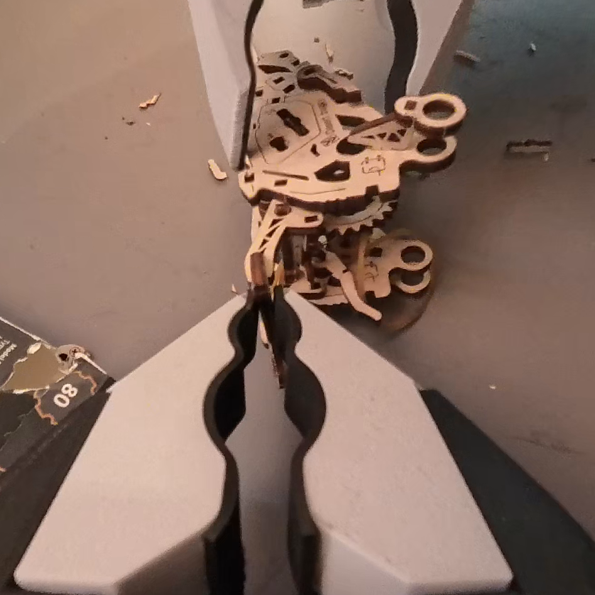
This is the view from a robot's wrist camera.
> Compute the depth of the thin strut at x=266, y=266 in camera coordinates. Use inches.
Roughly 5.5 inches from the viewpoint.
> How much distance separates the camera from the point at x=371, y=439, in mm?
Approximately 83 millimeters.
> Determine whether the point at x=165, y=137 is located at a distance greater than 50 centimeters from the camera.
No
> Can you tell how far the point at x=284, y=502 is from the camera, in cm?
It's about 15.4 centimeters away.
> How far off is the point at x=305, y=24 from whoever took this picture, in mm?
Depth: 277 millimeters.
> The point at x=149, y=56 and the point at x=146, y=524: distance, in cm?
Estimated: 25.3 centimeters.
